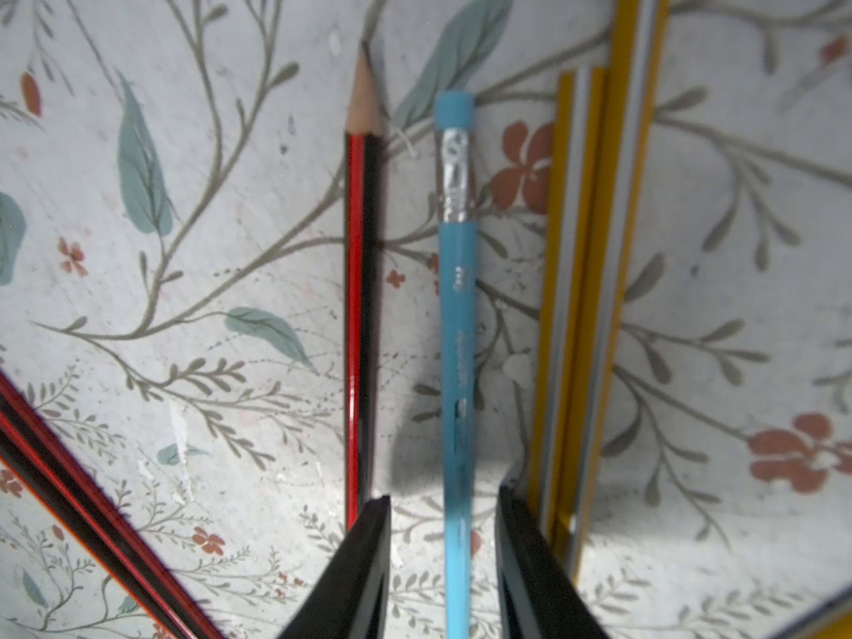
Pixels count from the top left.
left or right for the red-and-black pencil near <364, 125>
Tell me briefly.
Answer: I'm going with left.
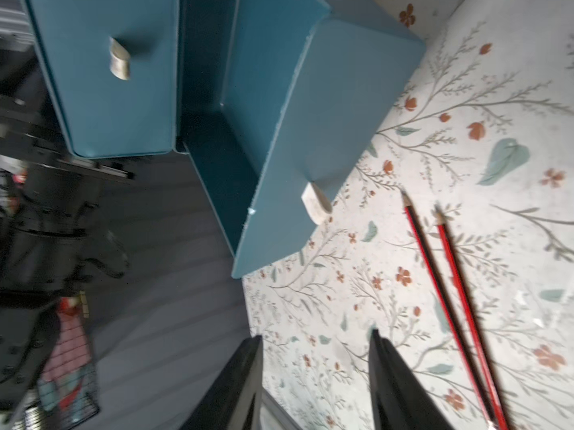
left or right for the drawer near <90, 3>
Tell me briefly.
Answer: I'm going with left.
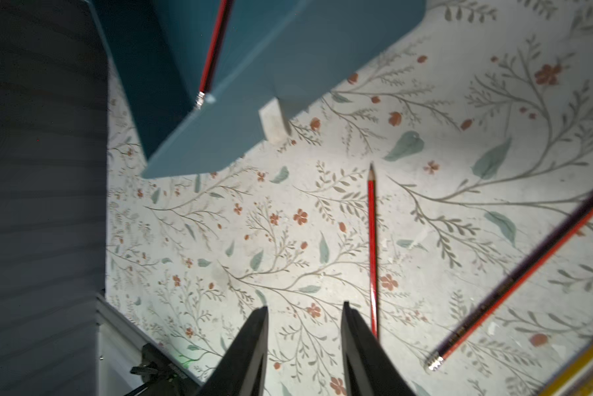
left or right for the pencil near <530, 264>
Tell me briefly.
Answer: I'm going with right.
